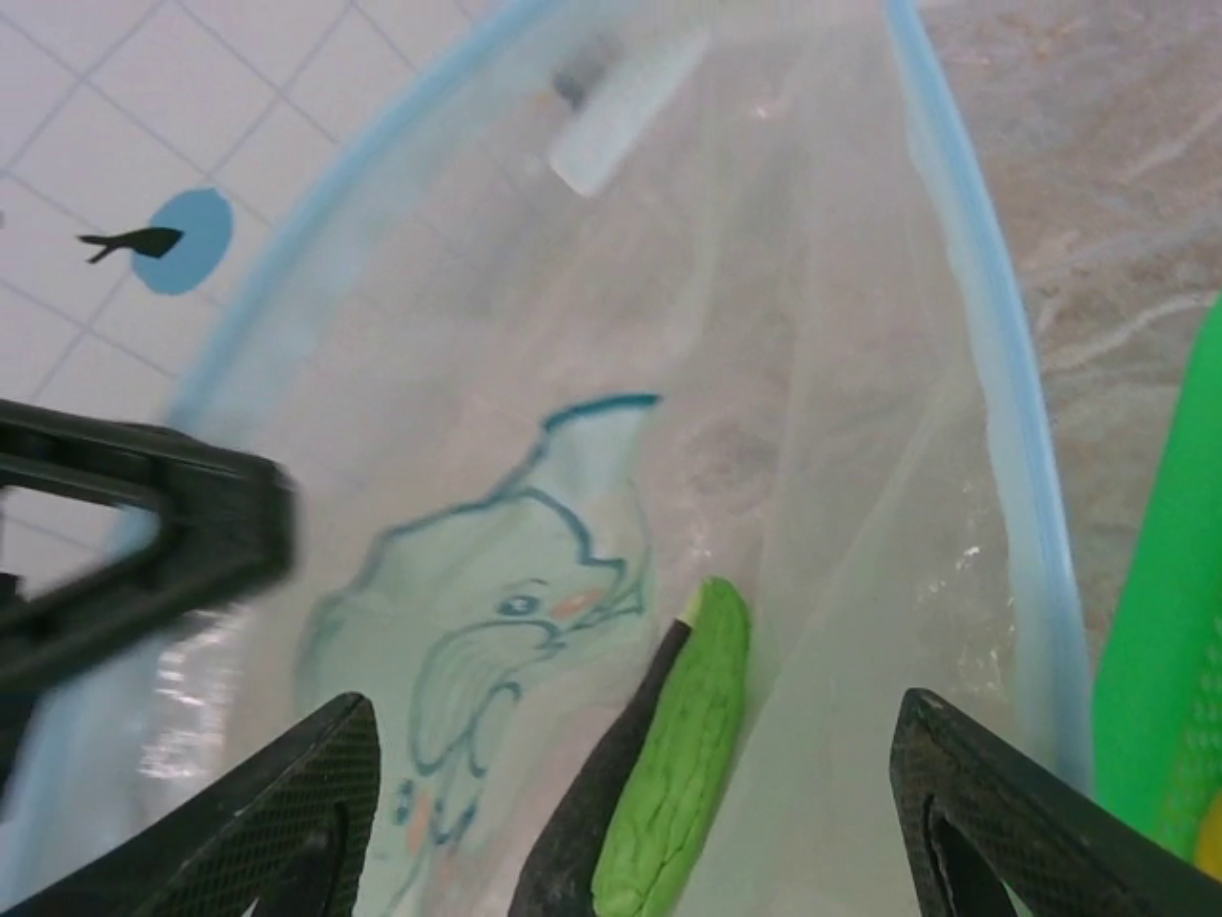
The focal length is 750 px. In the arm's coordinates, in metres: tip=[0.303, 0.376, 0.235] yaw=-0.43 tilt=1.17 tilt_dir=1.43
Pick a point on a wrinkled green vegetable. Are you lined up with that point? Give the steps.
Wrinkled green vegetable: at (669, 801)
Spot straight below the gripper: (1011, 896)
Error right in the picture ≈ -0.127 m
Error up in the picture ≈ 0.043 m
Picture right, in the arm's axes = (cos(yaw), sin(yaw)) = (cos(-0.43), sin(-0.43)) = (0.909, -0.417)
Picture up, in the arm's axes = (-sin(yaw), cos(yaw)) = (0.417, 0.909)
Move = error right * picture right + error up * picture up = -0.127 * (0.909, -0.417) + 0.043 * (0.417, 0.909) = (-0.098, 0.092) m
Target = tip + move = (0.303, 0.376) + (-0.098, 0.092) = (0.205, 0.468) m
Distance to move = sqrt((-0.098)^2 + 0.092^2) = 0.134 m
Lined up (within 0.02 m)? 0.134 >= 0.02, so no
